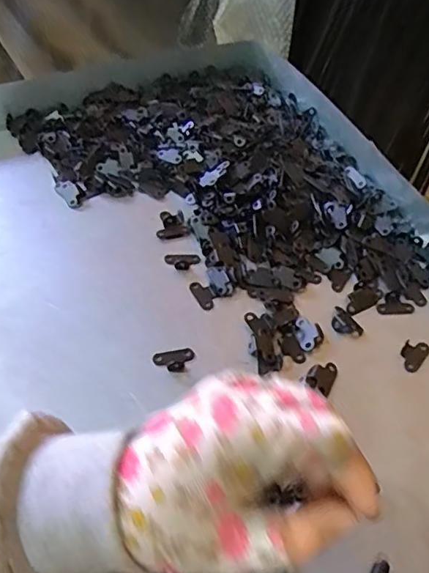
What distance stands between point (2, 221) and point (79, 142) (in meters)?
0.119

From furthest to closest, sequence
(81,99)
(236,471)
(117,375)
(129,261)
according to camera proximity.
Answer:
1. (81,99)
2. (129,261)
3. (117,375)
4. (236,471)

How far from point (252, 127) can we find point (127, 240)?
0.180m

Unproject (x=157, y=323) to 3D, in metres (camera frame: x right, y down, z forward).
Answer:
(-0.043, 0.028, 0.411)

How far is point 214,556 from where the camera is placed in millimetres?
212

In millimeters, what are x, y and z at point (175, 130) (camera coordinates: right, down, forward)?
(-39, -155, 550)

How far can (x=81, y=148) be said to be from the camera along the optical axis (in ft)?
1.762

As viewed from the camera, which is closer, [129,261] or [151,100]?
[129,261]

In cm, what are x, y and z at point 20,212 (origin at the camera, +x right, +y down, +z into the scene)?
(-17.5, -6.7, 49.1)

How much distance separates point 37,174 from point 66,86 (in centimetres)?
11.0

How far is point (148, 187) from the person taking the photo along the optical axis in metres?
0.514

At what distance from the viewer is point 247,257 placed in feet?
1.474

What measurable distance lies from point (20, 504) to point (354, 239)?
1.093ft

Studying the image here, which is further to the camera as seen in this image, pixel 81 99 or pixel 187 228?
pixel 81 99

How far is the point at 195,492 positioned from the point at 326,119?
0.457 m

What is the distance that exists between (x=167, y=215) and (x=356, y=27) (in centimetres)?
67.3

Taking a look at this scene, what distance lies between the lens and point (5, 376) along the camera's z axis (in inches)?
14.91

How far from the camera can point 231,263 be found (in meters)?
0.444

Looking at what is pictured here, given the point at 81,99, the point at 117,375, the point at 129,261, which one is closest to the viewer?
the point at 117,375

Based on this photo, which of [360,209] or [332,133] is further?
[332,133]

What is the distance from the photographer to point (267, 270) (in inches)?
17.36

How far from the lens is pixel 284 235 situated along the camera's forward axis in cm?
46.4

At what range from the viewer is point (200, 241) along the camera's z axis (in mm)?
459
